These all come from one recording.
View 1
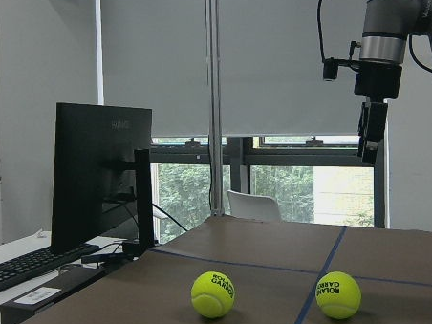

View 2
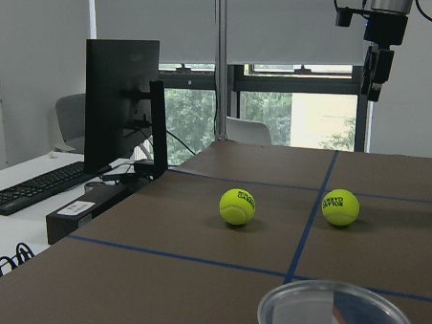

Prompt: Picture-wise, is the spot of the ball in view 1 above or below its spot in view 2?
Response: below

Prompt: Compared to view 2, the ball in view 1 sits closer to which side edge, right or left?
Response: left

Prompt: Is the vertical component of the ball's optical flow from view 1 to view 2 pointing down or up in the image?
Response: up

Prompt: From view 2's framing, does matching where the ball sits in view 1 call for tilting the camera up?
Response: yes

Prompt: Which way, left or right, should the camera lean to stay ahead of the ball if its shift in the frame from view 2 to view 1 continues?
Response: left

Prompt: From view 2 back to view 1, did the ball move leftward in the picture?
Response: yes

